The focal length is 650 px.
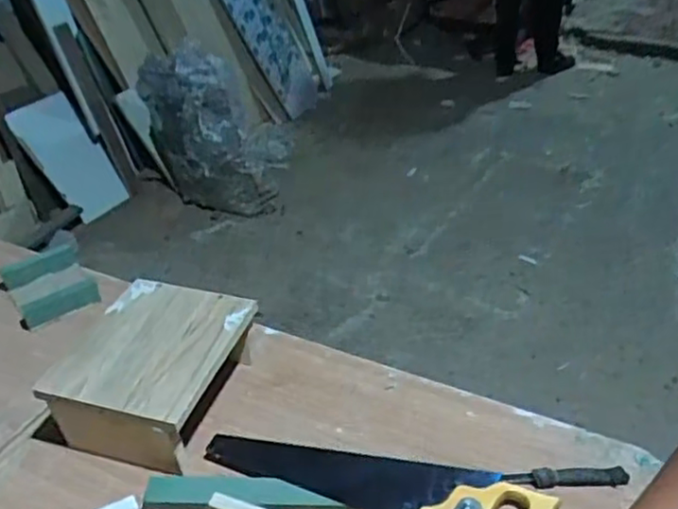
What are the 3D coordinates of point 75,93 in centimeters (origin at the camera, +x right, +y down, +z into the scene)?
(-97.2, -59.5, 249.3)

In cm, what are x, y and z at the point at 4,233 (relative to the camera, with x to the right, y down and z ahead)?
(-114.8, -7.1, 232.0)

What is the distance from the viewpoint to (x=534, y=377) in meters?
1.90

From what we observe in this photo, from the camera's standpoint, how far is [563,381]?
1.87 meters

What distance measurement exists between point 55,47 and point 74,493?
6.652 feet

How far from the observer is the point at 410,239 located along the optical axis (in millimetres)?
2538

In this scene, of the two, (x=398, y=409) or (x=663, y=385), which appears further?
(x=663, y=385)

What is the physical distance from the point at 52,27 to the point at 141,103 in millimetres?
415

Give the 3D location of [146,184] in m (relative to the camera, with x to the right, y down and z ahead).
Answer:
(-0.794, -0.290, 2.762)

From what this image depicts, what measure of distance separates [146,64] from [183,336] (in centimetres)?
172.6

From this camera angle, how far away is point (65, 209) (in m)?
2.58

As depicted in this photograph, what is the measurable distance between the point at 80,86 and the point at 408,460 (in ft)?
7.17

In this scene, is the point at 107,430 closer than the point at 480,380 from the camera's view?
Yes

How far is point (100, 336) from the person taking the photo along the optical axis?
2.835 feet

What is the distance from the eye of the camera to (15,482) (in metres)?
0.80

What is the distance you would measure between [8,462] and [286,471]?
1.142 ft

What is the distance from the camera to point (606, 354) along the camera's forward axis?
194.6cm

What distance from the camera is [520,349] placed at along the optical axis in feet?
6.56

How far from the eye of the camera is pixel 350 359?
94.5cm

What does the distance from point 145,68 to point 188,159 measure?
1.207 feet

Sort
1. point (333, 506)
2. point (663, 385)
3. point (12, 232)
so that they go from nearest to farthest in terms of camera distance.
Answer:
point (333, 506), point (663, 385), point (12, 232)

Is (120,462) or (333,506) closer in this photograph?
(333,506)

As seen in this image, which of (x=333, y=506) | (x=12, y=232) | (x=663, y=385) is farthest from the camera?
(x=12, y=232)
